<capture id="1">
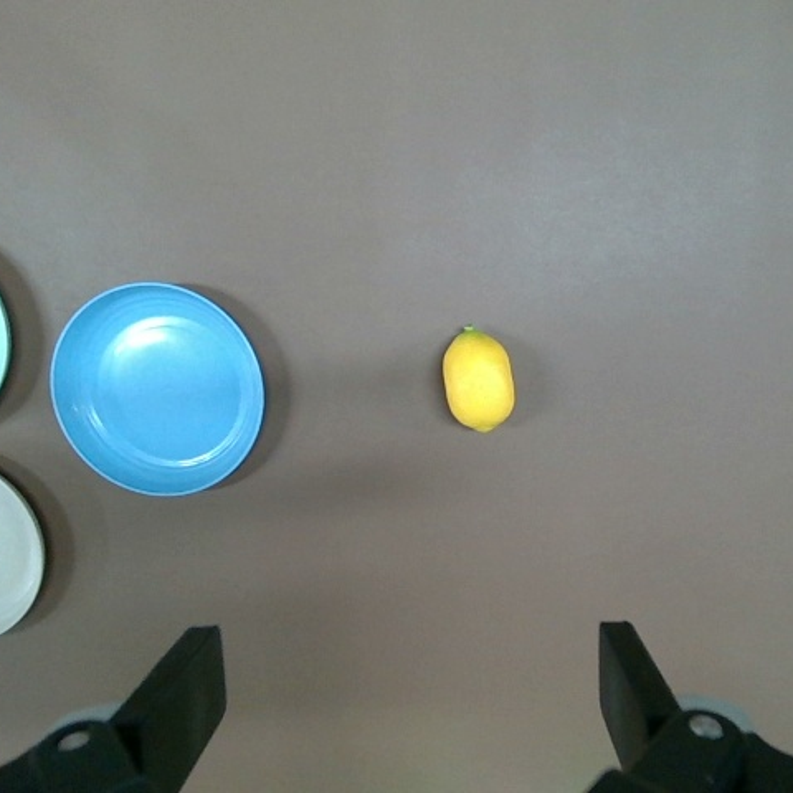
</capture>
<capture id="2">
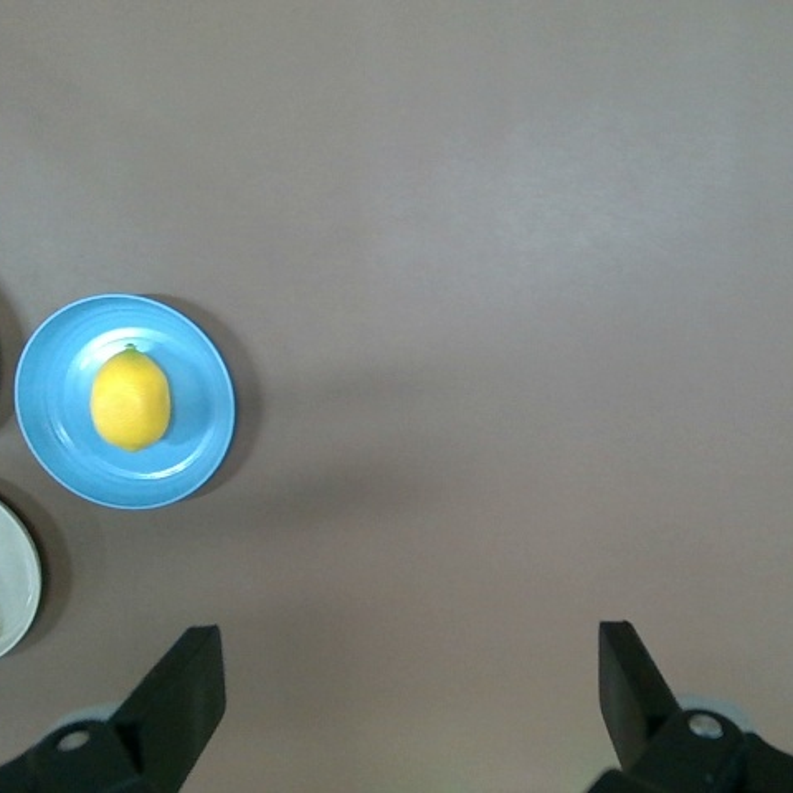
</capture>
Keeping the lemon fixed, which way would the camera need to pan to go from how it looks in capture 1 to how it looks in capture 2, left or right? Right
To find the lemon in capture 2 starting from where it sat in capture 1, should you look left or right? Left
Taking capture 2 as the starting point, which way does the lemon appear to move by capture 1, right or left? Right
